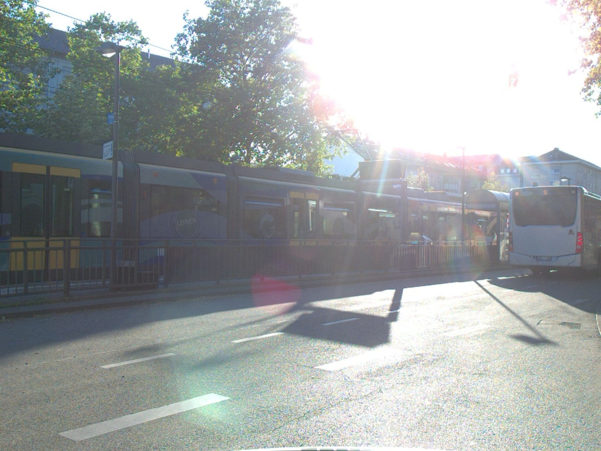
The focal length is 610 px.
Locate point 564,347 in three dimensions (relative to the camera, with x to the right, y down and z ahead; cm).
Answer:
(356, 157, 810)

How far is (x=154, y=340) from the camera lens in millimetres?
8005

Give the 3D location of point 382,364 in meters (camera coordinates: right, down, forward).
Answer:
(0.91, 1.46, 6.70)

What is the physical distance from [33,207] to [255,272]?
4947mm

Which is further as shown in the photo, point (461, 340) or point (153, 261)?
point (153, 261)

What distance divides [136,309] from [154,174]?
539cm

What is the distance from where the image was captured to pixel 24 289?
38.6ft

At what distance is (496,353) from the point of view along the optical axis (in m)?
7.54

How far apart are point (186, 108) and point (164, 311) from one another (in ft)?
98.2

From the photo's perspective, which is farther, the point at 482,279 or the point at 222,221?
the point at 482,279

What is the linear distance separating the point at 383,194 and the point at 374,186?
0.51 m

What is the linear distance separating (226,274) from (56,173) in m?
4.19

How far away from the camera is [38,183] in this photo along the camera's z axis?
12.9m

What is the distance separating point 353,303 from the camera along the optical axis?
40.7ft

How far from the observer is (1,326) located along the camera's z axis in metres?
8.82

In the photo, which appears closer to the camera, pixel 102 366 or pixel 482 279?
pixel 102 366

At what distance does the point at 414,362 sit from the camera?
6.96 m

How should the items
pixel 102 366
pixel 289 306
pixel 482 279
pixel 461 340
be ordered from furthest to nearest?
pixel 482 279, pixel 289 306, pixel 461 340, pixel 102 366

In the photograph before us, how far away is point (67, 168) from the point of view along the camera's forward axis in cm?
1342

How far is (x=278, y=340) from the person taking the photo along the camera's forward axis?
8231mm

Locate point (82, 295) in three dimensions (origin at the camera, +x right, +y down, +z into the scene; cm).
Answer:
(-396, 120, 1112)

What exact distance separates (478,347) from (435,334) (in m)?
0.99

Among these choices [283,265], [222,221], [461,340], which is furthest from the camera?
[222,221]
